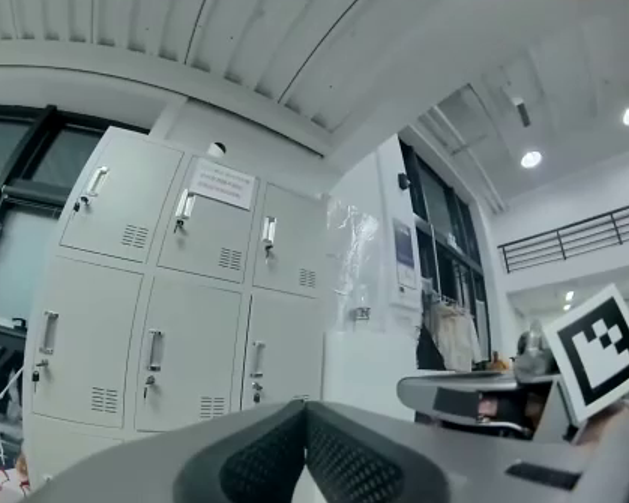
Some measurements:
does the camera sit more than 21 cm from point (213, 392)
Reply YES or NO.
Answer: YES
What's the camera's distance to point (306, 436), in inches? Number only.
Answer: 3.4
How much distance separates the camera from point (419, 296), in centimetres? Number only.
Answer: 204.6
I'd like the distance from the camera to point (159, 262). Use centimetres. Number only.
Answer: 56.7
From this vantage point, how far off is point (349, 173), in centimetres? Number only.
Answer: 202.3
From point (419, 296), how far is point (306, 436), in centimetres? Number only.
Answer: 222.9
